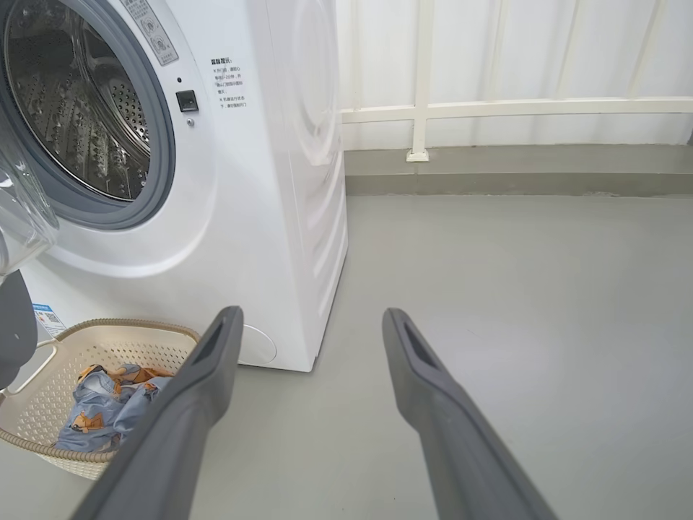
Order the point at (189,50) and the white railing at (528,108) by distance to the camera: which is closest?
It's the point at (189,50).
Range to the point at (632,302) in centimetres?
68.6 cm from the camera.
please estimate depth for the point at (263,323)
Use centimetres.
52.5 cm from the camera.
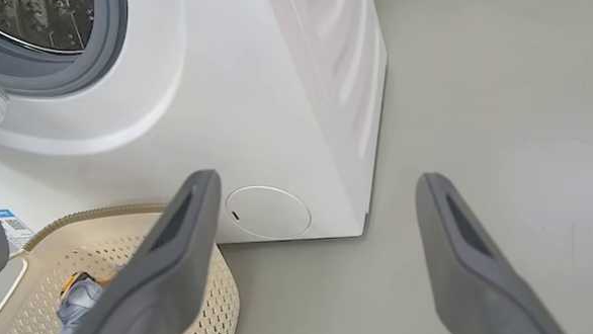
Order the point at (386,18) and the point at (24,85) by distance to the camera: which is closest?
It's the point at (24,85).
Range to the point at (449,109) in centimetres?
73.0 cm from the camera.
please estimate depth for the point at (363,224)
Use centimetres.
60.5 cm from the camera.
